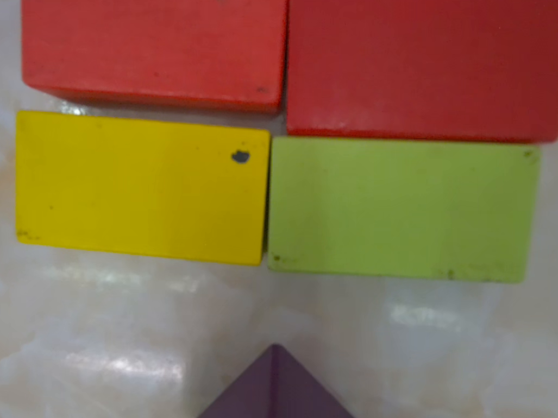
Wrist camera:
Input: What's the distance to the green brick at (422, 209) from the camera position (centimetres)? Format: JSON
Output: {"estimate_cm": 8.5}
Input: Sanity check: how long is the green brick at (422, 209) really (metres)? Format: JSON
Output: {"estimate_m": 0.061}
